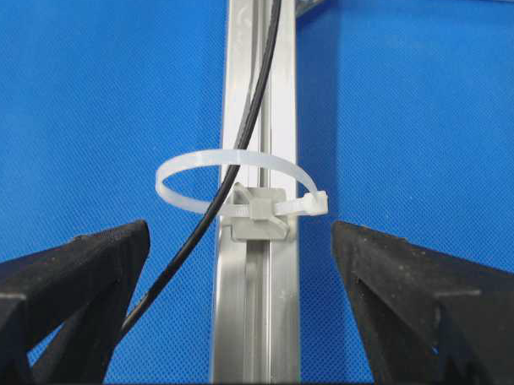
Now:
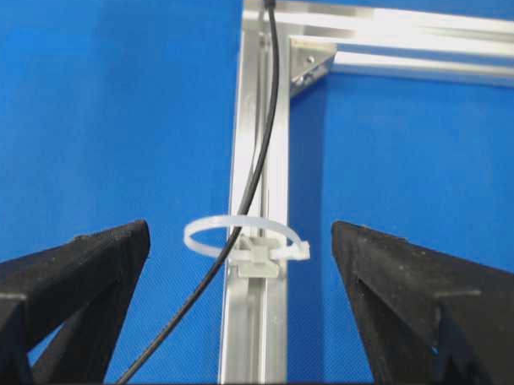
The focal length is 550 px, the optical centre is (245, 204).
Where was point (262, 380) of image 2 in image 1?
[267, 373]
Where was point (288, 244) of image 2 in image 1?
[299, 193]
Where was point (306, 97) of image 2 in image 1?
[316, 19]
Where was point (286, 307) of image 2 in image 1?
[296, 278]
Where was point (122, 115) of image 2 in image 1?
[85, 41]
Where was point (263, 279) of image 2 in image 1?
[266, 242]
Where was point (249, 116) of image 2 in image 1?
[244, 36]
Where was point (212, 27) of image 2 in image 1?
out of view
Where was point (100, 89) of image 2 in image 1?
[58, 11]
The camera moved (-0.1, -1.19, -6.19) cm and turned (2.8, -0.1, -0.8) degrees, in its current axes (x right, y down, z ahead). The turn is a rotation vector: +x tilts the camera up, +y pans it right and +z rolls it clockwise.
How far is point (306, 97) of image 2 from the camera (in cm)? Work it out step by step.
In image 1: (316, 19)
Lens distortion: small
Without the rotation = (316, 19) rotated by (-2.8, 0.1, 0.8) degrees = (318, 49)
Shift in y = 49 - 97 = -48 px
Pixels from centre = 49 - 204 = -155 px
Depth = (focal length × move down - pixels from centre × move ahead) / shift = (550 × (-1.19) - (-155) × (-6.19)) / (-48) = (-654.5 - 959.45) / (-48) = -1613.95 / (-48) = 33.6 cm
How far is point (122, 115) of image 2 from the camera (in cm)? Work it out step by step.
In image 1: (85, 41)
Lens distortion: small
Without the rotation = (85, 41) rotated by (-2.8, 0.1, 0.8) degrees = (90, 68)
Shift in y = 68 - 115 = -47 px
Pixels from centre = 68 - 204 = -136 px
Depth = (focal length × move down - pixels from centre × move ahead) / shift = (550 × (-1.19) - (-136) × (-6.19)) / (-47) = (-654.5 - 841.84) / (-47) = -1496.34 / (-47) = 31.8 cm
